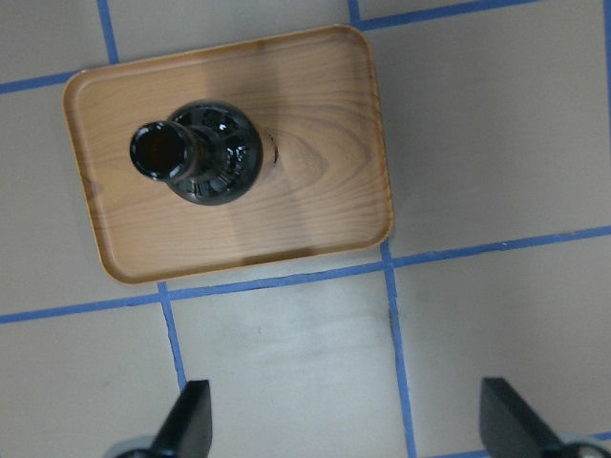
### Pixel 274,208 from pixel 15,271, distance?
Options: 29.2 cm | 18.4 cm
29.2 cm

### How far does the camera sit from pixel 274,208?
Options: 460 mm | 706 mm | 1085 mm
460 mm

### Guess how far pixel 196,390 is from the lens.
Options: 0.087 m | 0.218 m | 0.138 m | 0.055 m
0.138 m

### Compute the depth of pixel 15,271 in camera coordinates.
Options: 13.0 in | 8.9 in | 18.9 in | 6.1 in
18.9 in

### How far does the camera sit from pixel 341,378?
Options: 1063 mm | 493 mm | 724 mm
493 mm

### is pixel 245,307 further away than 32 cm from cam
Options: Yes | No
Yes

